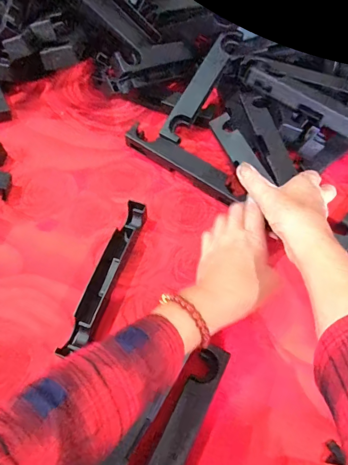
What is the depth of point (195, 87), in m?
0.53
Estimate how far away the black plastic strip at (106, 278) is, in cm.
42.3
